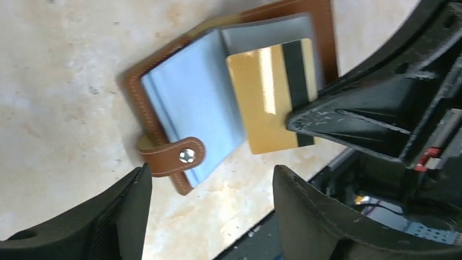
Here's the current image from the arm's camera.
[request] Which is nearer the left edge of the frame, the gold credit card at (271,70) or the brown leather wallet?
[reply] the brown leather wallet
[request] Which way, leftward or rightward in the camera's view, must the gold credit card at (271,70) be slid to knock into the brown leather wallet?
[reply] leftward
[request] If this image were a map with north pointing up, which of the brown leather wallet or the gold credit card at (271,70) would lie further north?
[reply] the gold credit card
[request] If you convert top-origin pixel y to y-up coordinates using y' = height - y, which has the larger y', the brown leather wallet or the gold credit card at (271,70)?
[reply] the gold credit card
